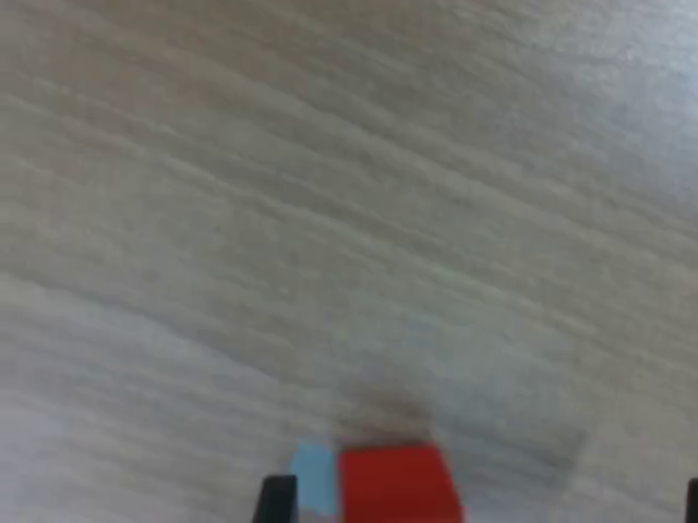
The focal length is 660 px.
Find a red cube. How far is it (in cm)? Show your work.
Position in the image: (398, 484)
Endpoints: (340, 483), (453, 483)
Span in pixels = 453 - 340 = 113 px
Physical span: about 2.5 cm
Depth = focal length * physical span / span in pixels = 660 * 2.5 / 113 = 14.6 cm
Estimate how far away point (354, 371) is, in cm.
16.0
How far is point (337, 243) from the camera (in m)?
0.15
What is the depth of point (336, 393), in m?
0.16
